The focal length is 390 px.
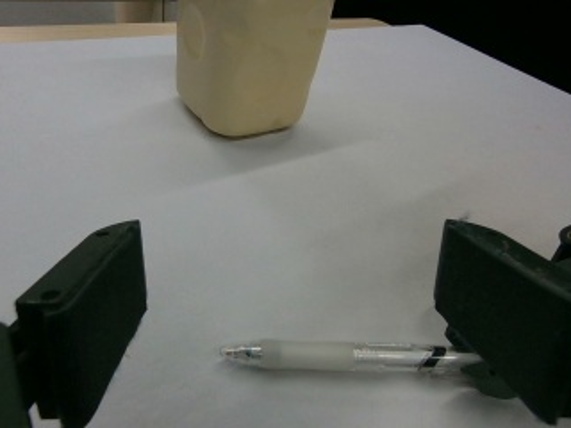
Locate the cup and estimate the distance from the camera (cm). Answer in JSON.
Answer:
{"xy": [254, 57], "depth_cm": 23.5}

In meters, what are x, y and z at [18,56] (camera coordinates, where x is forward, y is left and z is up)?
(0.311, 0.226, 0.134)

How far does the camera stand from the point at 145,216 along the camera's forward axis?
0.682 ft

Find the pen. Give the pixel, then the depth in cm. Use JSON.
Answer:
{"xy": [338, 355], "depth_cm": 16.2}

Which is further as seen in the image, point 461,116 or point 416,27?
point 416,27

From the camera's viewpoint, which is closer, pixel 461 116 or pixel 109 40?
pixel 109 40

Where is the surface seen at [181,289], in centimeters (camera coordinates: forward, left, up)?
(17.9, 4.9, -3.6)

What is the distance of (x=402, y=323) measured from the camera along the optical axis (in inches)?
7.60

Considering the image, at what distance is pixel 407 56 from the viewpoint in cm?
51.6

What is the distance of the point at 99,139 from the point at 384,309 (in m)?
0.205

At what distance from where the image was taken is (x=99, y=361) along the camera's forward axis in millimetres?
72

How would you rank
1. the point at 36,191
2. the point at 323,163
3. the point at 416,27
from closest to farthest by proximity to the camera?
the point at 36,191
the point at 323,163
the point at 416,27

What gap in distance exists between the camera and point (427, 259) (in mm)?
231

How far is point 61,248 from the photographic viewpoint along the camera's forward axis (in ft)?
0.592

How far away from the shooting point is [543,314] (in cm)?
7.4

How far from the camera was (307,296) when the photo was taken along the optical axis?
0.631 ft

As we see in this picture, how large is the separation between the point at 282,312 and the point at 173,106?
19.7 centimetres

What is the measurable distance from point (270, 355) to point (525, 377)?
3.84 inches

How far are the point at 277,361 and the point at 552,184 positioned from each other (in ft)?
0.974
